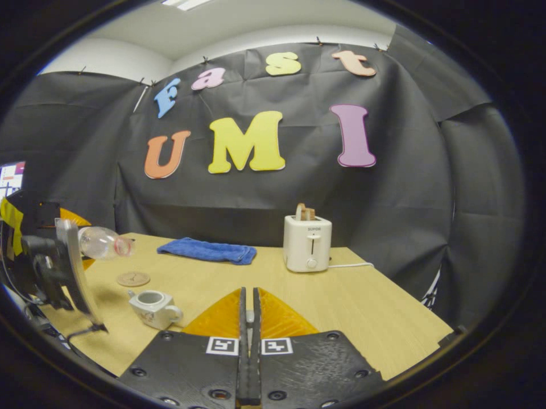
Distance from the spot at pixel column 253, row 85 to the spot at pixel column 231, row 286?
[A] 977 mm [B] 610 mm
[A]

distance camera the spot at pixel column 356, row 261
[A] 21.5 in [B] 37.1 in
[A]

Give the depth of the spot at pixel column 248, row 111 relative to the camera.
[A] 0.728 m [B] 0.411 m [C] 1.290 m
[A]

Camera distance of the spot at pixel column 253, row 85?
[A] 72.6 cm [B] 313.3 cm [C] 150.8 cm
[A]

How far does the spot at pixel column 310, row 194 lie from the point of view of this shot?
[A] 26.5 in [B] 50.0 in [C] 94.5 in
[A]

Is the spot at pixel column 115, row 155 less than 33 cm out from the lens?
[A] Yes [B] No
[B]

